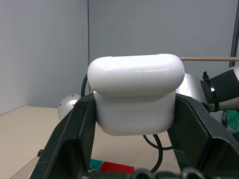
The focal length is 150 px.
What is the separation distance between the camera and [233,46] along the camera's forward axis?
1037 mm

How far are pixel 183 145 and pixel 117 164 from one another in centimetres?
28.5

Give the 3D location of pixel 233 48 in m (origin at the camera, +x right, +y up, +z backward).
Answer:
(0.817, 0.297, -1.038)

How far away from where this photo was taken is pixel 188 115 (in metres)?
0.073

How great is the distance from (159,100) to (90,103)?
3.9cm

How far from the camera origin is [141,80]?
7.2cm

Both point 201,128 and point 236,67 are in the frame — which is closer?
point 201,128

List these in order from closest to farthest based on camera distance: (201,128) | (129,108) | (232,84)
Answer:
(201,128), (129,108), (232,84)

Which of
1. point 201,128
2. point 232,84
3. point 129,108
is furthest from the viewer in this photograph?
point 232,84

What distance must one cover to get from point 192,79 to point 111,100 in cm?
19.3

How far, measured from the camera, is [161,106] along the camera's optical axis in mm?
85

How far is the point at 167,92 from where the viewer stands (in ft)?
0.255

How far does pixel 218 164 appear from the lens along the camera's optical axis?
6.2 cm

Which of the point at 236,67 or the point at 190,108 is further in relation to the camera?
the point at 236,67

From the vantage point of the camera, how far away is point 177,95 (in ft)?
0.292

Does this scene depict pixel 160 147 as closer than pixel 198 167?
No

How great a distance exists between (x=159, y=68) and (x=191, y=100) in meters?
0.027

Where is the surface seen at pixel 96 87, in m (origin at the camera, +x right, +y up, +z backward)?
(-0.012, 0.001, -0.075)

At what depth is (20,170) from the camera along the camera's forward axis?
1.109ft

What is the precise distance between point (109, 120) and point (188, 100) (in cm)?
4.6

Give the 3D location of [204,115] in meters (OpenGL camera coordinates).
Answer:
(0.039, -0.012, -0.067)

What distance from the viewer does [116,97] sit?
8.3cm

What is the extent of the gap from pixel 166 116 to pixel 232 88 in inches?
7.91
